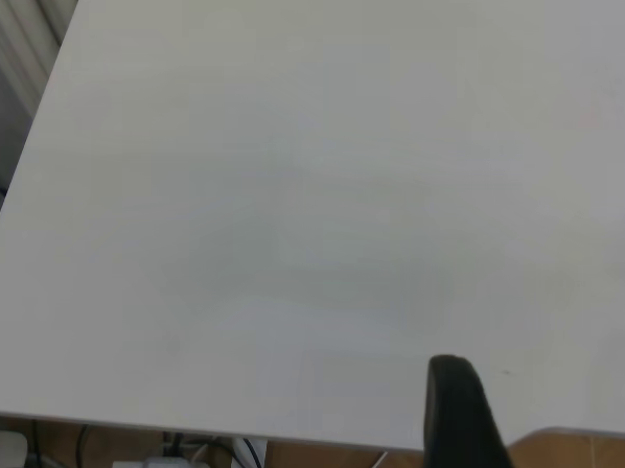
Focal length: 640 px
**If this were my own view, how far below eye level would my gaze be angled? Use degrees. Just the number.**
61

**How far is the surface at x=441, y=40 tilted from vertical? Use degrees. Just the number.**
90

